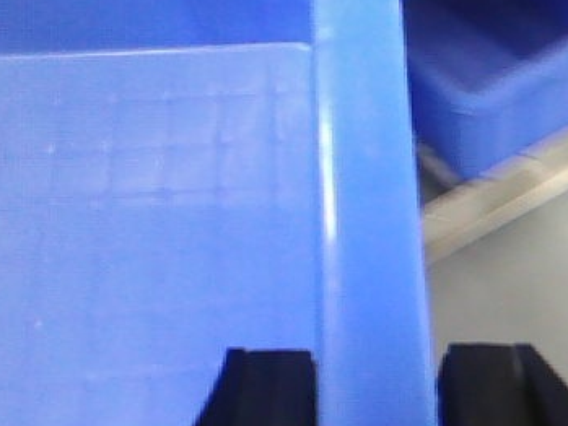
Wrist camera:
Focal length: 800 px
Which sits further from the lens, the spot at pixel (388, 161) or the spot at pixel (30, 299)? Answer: the spot at pixel (30, 299)
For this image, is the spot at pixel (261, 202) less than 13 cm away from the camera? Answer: no
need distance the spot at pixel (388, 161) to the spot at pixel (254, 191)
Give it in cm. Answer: ~19.4 cm
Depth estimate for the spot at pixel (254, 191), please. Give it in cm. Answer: ~31.3 cm
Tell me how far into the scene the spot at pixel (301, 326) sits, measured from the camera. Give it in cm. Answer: ~30.8 cm
